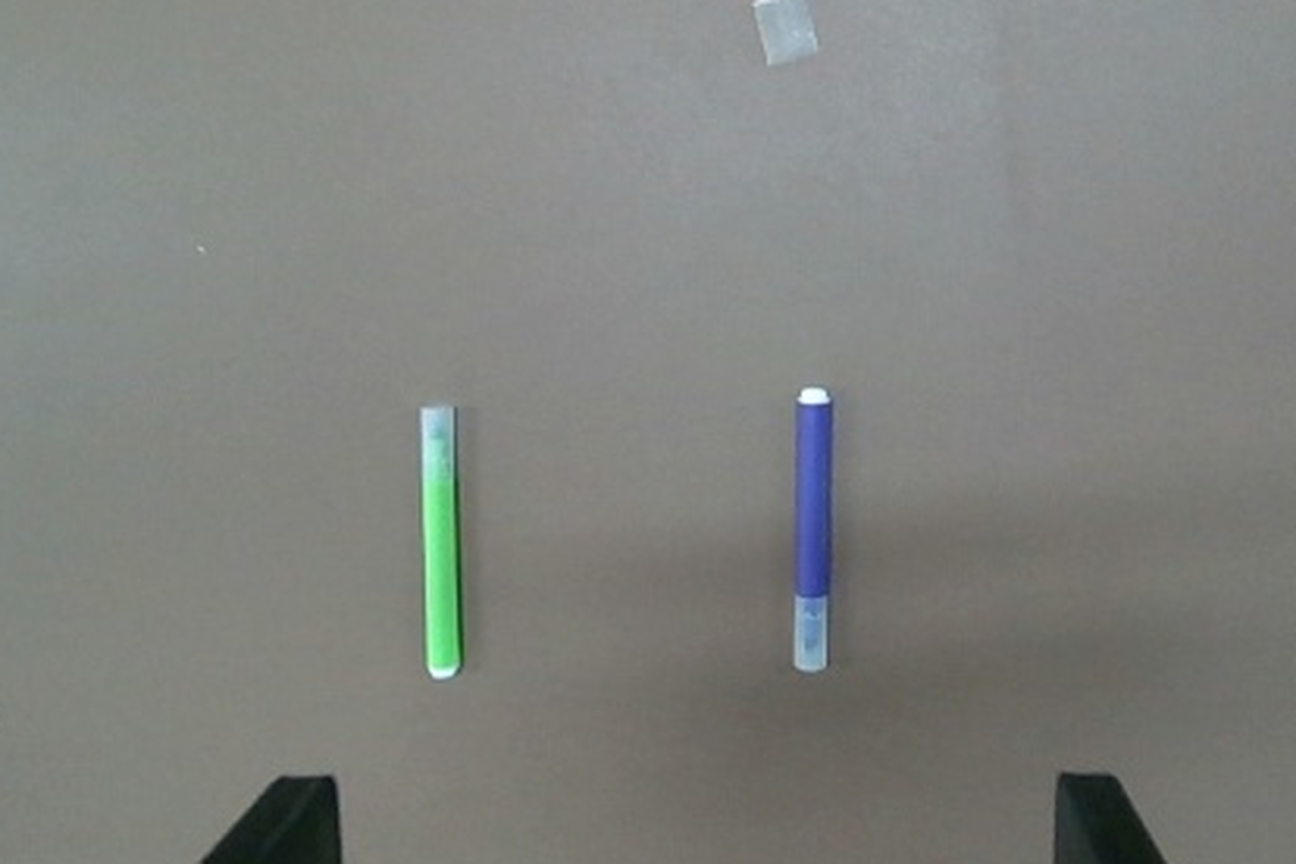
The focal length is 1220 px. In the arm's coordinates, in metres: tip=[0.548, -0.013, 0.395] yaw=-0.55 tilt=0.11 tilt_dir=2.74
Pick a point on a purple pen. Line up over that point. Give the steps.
Purple pen: pixel (812, 411)
Going straight down, the gripper lands at: (853, 389)
Gap right in the image ≈ -0.019 m
Gap up in the image ≈ -0.009 m
Image right, in the arm's axes = (cos(yaw), sin(yaw)) = (cos(-0.55), sin(-0.55)) = (0.853, -0.523)
Image up, in the arm's axes = (-sin(yaw), cos(yaw)) = (0.523, 0.853)
Move = gap right × image right + gap up × image up = -0.019 × (0.853, -0.523) + (-0.009) × (0.523, 0.853) = (-0.021, 0.002) m
New position = tip + move = (0.548, -0.013) + (-0.021, 0.002) = (0.527, -0.011) m
Distance to move = √((-0.021)² + 0.002²) = 0.021 m
Lined up before the move (within 0.02 m)? 0.021 ≥ 0.02, so no
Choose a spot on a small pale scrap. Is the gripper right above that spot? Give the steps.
Small pale scrap: pixel (784, 20)
Going straight down, the gripper lands at: (853, 389)
Gap right in the image ≈ -0.028 m
Gap up in the image ≈ 0.167 m
Image right, in the arm's axes = (cos(yaw), sin(yaw)) = (cos(-0.55), sin(-0.55)) = (0.853, -0.523)
Image up, in the arm's axes = (-sin(yaw), cos(yaw)) = (0.523, 0.853)
Move = gap right × image right + gap up × image up = -0.028 × (0.853, -0.523) + 0.167 × (0.523, 0.853) = (0.063, 0.157) m
New position = tip + move = (0.548, -0.013) + (0.063, 0.157) = (0.611, 0.144) m
Distance to move = √(0.063² + 0.157²) = 0.169 m
Lined up (within 0.02 m)? 0.169 ≥ 0.02, so no
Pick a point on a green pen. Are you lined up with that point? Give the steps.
Green pen: pixel (436, 424)
Going straight down, the gripper lands at: (853, 389)
Gap right in the image ≈ -0.196 m
Gap up in the image ≈ -0.015 m
Image right, in the arm's axes = (cos(yaw), sin(yaw)) = (cos(-0.55), sin(-0.55)) = (0.853, -0.523)
Image up, in the arm's axes = (-sin(yaw), cos(yaw)) = (0.523, 0.853)
Move = gap right × image right + gap up × image up = -0.196 × (0.853, -0.523) + (-0.015) × (0.523, 0.853) = (-0.175, 0.090) m
New position = tip + move = (0.548, -0.013) + (-0.175, 0.090) = (0.373, 0.077) m
Distance to move = √((-0.175)² + 0.090²) = 0.197 m
Lined up (within 0.02 m)? 0.197 ≥ 0.02, so no
